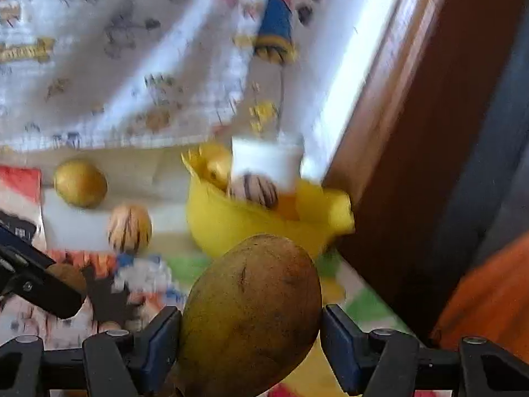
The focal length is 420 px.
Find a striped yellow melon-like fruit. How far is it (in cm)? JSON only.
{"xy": [130, 221], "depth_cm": 41.8}
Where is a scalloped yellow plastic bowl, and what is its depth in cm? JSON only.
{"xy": [220, 221], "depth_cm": 42.9}
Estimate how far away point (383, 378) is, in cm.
7.4
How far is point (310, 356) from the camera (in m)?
0.38
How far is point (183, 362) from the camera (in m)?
0.12
